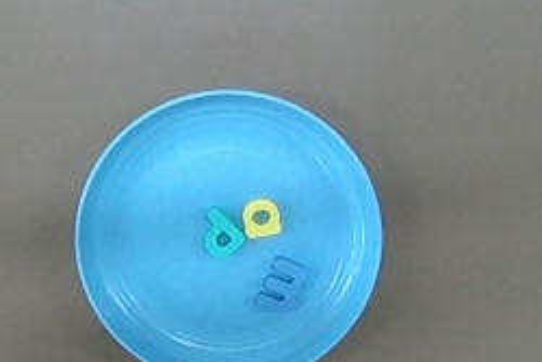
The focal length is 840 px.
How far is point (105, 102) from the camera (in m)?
0.55
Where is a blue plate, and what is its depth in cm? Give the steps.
Pixel: (222, 306)
Edge pixels: (76, 239), (382, 239)
Span in the image = 382 - 76 = 306 px
True span: about 19.8 cm
Depth = focal length * true span / span in the image = 840 * 19.8 / 306 = 54.4 cm
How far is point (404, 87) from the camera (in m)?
0.54
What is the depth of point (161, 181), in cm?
55.7
